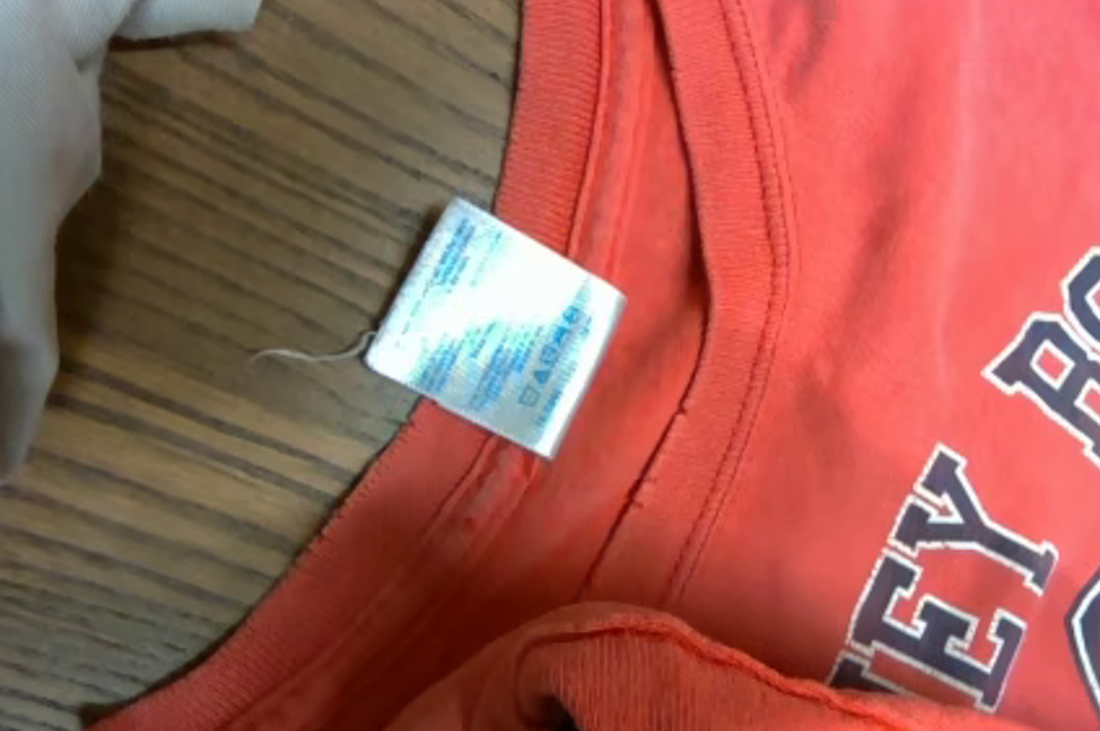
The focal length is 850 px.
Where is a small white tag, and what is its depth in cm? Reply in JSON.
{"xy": [499, 325], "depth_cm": 14.7}
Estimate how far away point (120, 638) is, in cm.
13.7
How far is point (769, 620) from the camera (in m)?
0.17
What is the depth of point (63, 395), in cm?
13.1
